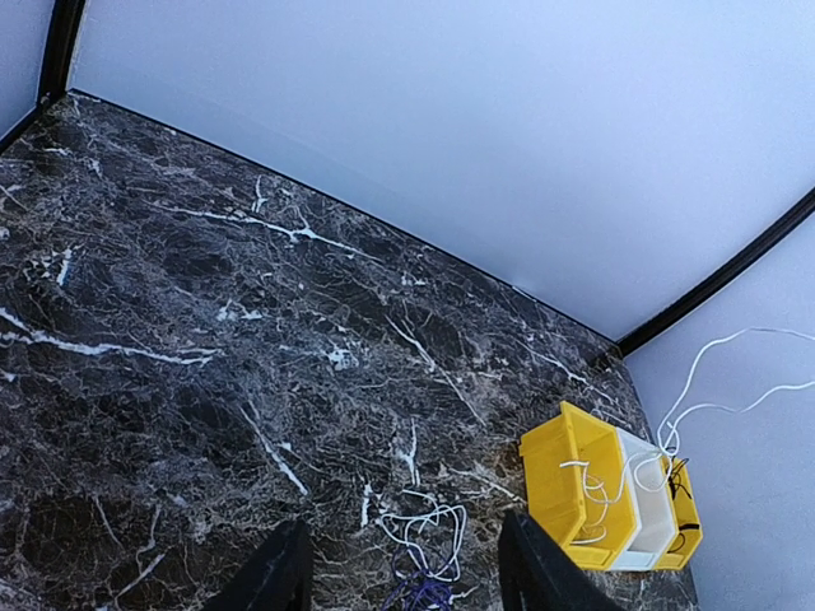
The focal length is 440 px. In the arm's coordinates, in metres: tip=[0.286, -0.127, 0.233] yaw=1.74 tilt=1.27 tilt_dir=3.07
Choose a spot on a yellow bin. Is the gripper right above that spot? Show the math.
Yellow bin: pixel (573, 435)
Going straight down, the gripper lands at: (202, 588)
Offset right in the picture ≈ 0.319 m
Offset up in the picture ≈ 0.170 m
Picture right, in the arm's axes = (cos(yaw), sin(yaw)) = (cos(1.74), sin(1.74)) = (-0.168, 0.986)
Picture up, in the arm's axes = (-sin(yaw), cos(yaw)) = (-0.986, -0.168)
Move = offset right * picture right + offset up * picture up = 0.319 * (-0.168, 0.986) + 0.170 * (-0.986, -0.168) = (-0.221, 0.286) m
New position = tip + move = (0.286, -0.127) + (-0.221, 0.286) = (0.065, 0.159) m
Length of the move = sqrt((-0.221)^2 + 0.286^2) = 0.361 m
Lined up (within 0.02 m)? 0.361 >= 0.02, so no
